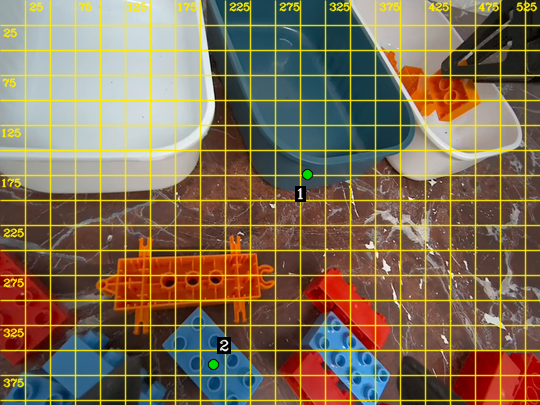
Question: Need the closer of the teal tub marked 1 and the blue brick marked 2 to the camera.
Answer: The blue brick is closest.

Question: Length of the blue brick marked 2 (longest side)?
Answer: Roughly 2.5 inches.

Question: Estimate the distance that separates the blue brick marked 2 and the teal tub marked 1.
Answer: Approximately 5.9 inches.

